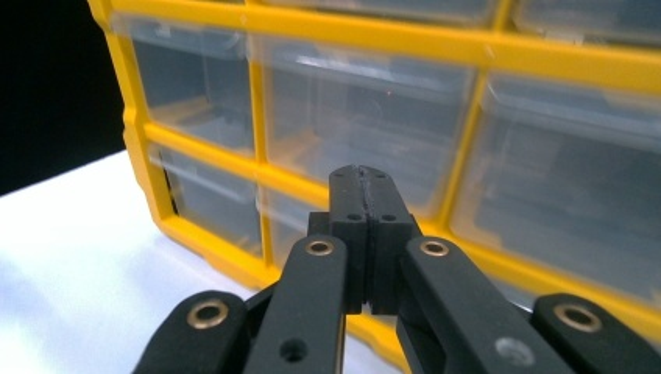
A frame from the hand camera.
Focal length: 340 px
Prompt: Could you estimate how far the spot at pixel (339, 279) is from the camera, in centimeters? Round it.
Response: 6cm

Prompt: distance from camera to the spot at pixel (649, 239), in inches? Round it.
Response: 5in

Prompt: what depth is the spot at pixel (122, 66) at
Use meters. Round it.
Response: 0.25m

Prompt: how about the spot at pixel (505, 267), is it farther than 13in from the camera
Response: Nope

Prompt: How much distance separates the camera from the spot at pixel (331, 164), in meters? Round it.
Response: 0.20m

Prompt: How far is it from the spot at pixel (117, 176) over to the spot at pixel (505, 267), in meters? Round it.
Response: 0.44m

